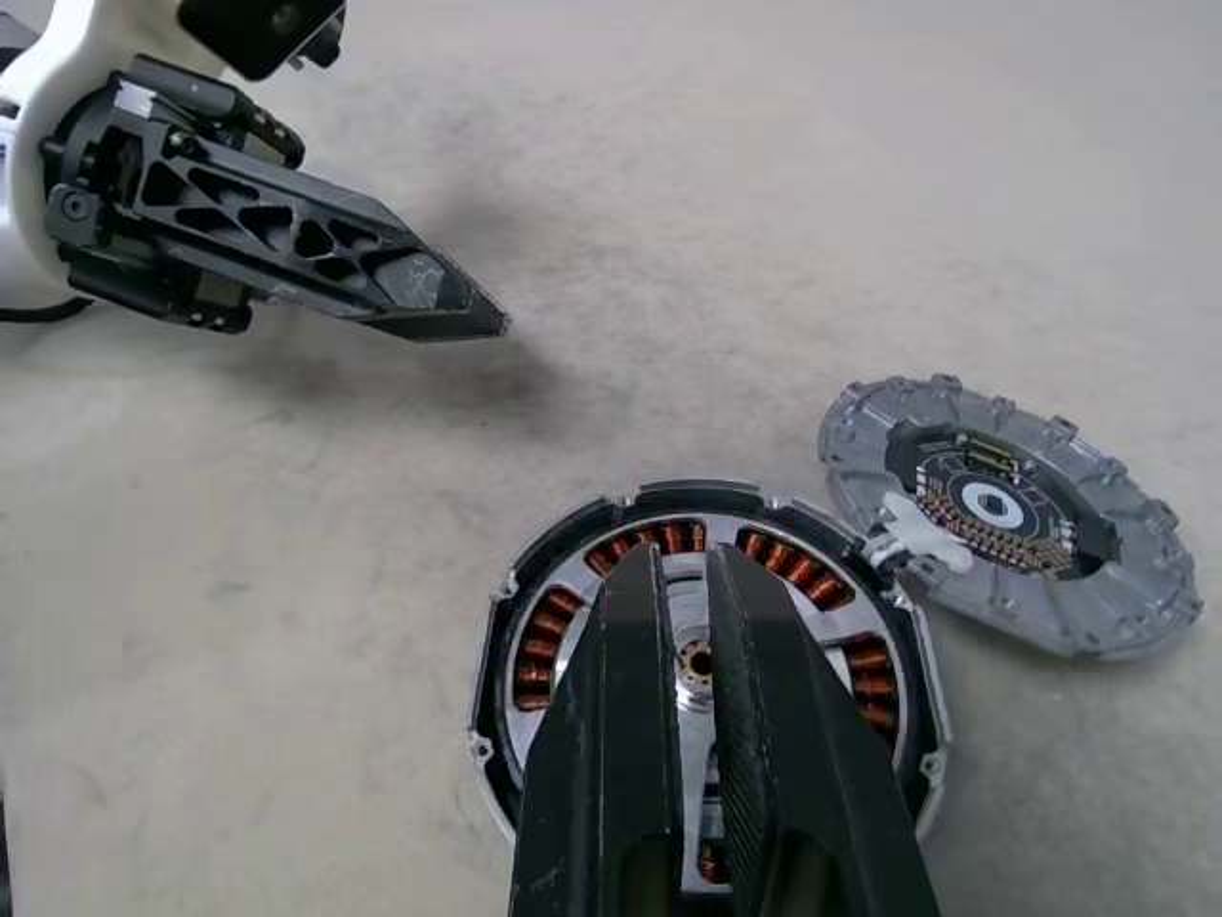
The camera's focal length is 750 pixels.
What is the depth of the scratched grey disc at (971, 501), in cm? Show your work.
True size ≈ 8.8 cm
Edges: (819, 441), (1195, 590)
Apparent size = √((1195 - 819)² + (590 - 441)²) = 404 px
Distance = focal length · true size / apparent size = 750 · 8.8 / 404 = 16.3 cm
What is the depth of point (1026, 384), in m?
0.223
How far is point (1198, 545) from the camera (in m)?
0.187
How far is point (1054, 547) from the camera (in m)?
0.173
